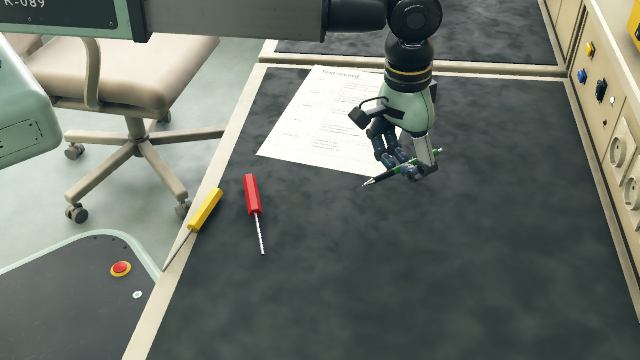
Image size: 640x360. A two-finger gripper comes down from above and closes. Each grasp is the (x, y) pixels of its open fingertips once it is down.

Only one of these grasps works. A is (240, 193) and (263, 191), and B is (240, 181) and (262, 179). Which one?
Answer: A

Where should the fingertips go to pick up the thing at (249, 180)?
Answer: [[234, 209], [273, 203]]

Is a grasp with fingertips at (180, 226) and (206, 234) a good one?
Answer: Yes

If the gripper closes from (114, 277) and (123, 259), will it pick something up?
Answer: Yes

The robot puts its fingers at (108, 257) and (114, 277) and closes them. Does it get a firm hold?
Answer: No

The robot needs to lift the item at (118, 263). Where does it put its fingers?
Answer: [[116, 280], [124, 256]]

